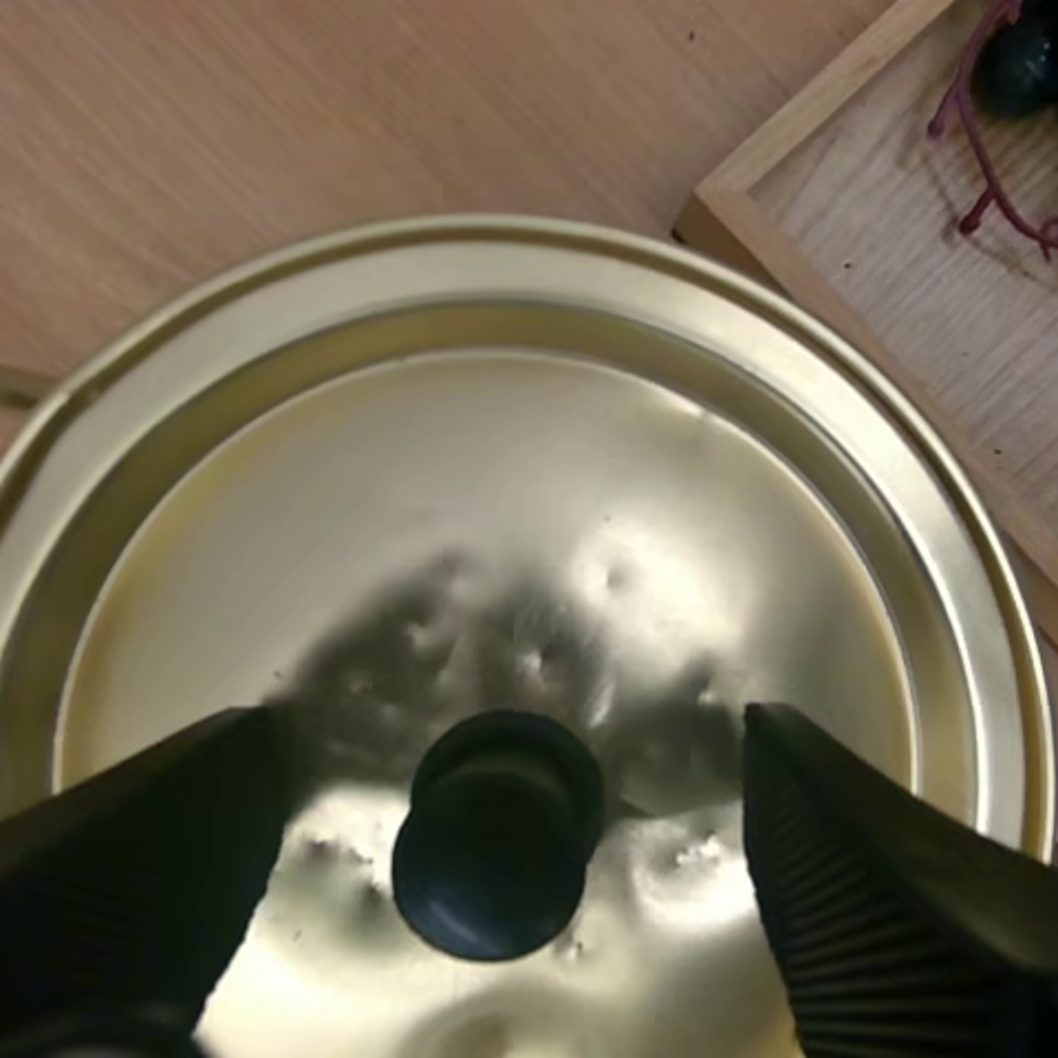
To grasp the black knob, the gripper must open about 22 mm.
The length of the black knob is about 33 mm.
